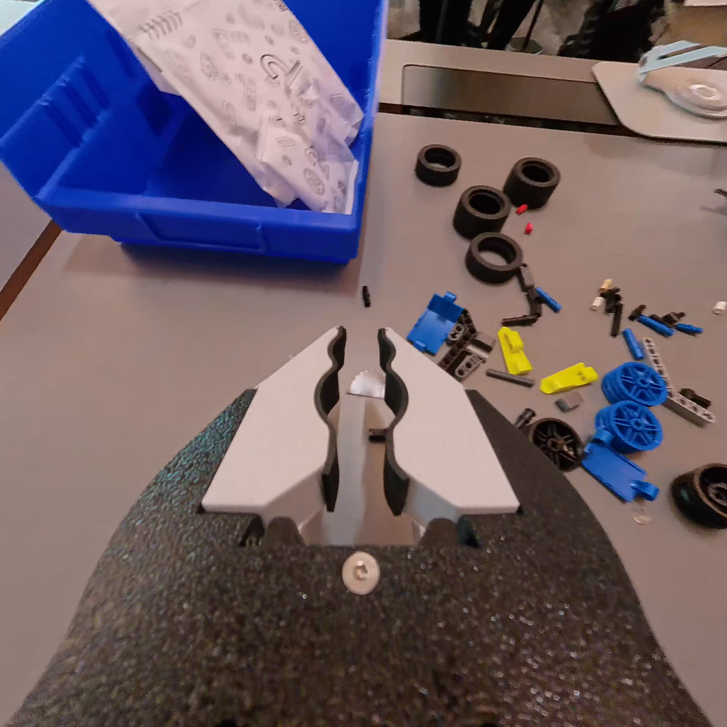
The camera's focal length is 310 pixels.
Nearer to camera: the spot at column 256, row 191, or the spot at column 414, row 369? Reply in plain English. That would be the spot at column 414, row 369.
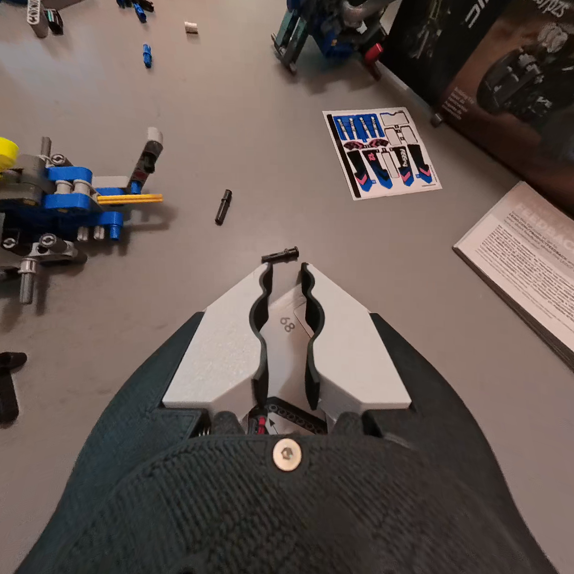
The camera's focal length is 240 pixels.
Nearer to camera: the spot at column 346, row 115, or the spot at column 366, row 381? Reply in plain English. That would be the spot at column 366, row 381.
